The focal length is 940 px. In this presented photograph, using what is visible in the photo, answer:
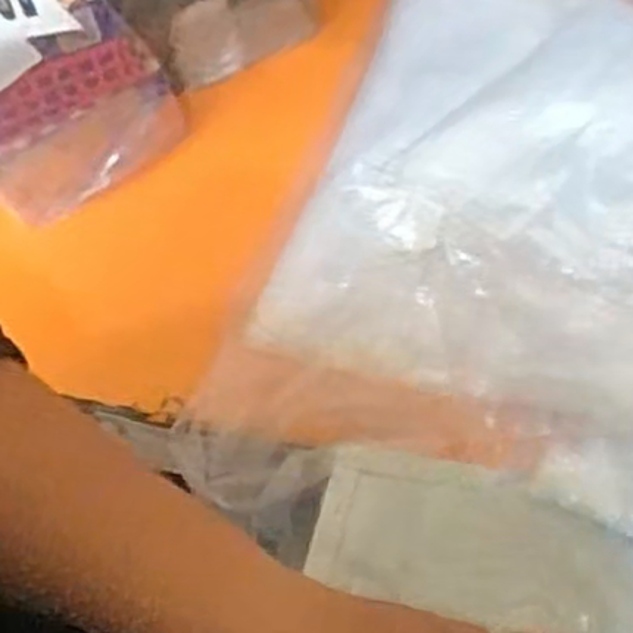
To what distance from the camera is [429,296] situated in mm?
479

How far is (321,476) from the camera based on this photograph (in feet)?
1.489

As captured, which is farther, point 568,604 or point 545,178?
point 545,178

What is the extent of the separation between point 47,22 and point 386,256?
19.7cm

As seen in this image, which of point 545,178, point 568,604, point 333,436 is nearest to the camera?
point 568,604

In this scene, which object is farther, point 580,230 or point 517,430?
point 580,230

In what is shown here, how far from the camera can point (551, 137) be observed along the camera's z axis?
0.524 metres

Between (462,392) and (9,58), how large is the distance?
0.890 feet

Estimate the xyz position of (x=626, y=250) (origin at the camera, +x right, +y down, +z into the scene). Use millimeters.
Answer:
(165, -36, 488)

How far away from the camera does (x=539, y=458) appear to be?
0.429 meters

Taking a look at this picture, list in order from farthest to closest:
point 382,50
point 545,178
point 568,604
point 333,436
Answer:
point 382,50, point 545,178, point 333,436, point 568,604

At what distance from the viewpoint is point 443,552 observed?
428 millimetres

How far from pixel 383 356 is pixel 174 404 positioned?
11.3 cm

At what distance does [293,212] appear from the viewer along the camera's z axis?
21.32 inches

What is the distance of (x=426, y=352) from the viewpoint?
1.525 ft

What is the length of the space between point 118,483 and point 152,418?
0.425ft

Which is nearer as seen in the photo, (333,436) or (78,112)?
(333,436)

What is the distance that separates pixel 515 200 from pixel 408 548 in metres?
0.201

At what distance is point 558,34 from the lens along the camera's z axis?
55.9 cm

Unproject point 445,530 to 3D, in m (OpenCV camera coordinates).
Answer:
(0.061, 0.101, 0.432)

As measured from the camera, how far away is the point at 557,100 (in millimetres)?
537

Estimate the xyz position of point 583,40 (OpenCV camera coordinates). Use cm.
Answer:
(15.9, -16.3, 55.5)

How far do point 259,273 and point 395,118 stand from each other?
4.82 inches
